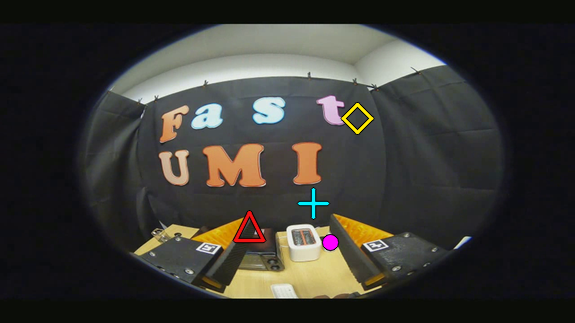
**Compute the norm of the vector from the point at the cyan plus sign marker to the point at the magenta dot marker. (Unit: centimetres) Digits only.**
33.3

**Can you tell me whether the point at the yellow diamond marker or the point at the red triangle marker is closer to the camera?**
point at the red triangle marker

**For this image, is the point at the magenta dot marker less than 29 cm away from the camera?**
No

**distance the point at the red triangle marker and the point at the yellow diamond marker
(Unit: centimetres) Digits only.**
98.8

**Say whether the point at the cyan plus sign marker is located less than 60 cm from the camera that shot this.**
No

